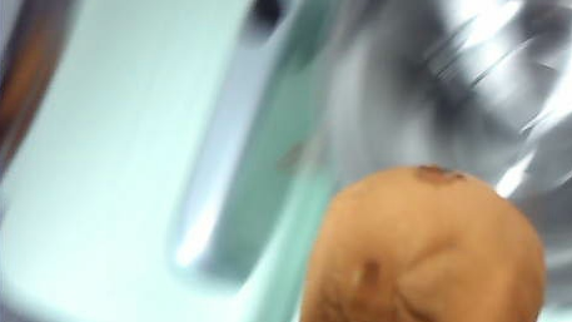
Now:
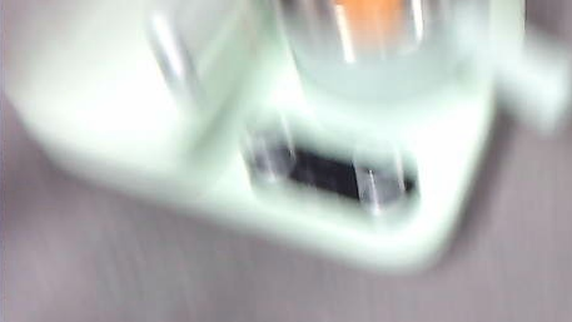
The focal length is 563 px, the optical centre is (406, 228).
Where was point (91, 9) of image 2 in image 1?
[58, 110]
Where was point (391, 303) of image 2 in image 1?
out of view
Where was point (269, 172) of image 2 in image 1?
out of view
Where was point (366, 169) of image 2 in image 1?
out of view
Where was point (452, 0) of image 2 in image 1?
out of view
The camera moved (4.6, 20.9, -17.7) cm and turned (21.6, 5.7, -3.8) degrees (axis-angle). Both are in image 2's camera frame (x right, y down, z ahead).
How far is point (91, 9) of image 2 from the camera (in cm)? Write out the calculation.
In image 1: (58, 110)
Lens distortion: small
Corrected for the turn = (58, 110) rotated by (-21.6, -5.7, 3.8) degrees = (-17, 298)
Parallax in y = 298 - 9 = 289 px
Pixels from centre = 298 - 228 = 70 px
Depth = (focal length · move down - pixels from centre · move ahead) / parallax = (563 · 20.9 - 70 · (-17.7)) / 289 = (11766.7 - (-1239)) / 289 = 13005.7 / 289 = 45.0 cm
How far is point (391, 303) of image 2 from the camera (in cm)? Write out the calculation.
In image 1: out of view, so can't triangulate
Depth by eye ≈ 41.5 cm
